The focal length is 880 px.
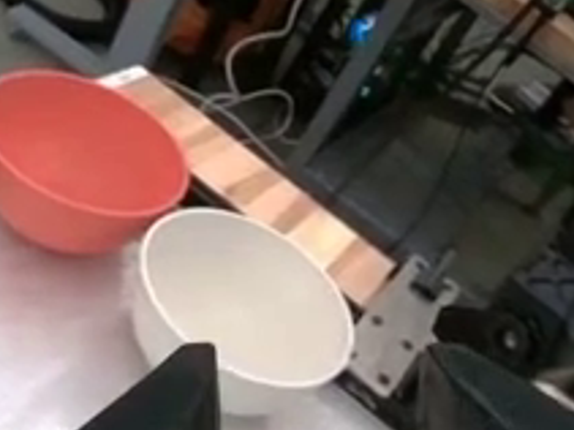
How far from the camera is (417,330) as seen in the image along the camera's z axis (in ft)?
2.32

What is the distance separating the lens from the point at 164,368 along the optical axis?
97mm

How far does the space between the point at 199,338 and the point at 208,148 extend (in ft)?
0.84

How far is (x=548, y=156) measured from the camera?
3.21 metres

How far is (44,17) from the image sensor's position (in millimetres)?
2402

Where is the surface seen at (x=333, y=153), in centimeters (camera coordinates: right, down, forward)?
(12.9, -17.6, 257.8)

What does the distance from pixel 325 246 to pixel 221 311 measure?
19.4 cm

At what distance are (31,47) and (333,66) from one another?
880 mm

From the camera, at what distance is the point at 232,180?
773 mm

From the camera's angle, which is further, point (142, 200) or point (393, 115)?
point (393, 115)

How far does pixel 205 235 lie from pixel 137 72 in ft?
1.02

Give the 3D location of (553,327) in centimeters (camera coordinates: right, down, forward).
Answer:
(17.0, 7.3, 57.2)

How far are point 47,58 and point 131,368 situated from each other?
76.73 inches

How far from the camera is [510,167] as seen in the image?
3216mm

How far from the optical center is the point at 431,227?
102.14 inches

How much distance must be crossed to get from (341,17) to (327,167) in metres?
0.45

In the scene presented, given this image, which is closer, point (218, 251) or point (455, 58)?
point (218, 251)

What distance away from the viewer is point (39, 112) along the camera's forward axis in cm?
61.8

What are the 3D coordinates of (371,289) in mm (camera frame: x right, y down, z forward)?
(70, 63, 747)

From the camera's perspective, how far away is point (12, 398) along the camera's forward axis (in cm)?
49.6

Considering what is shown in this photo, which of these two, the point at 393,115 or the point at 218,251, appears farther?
the point at 393,115
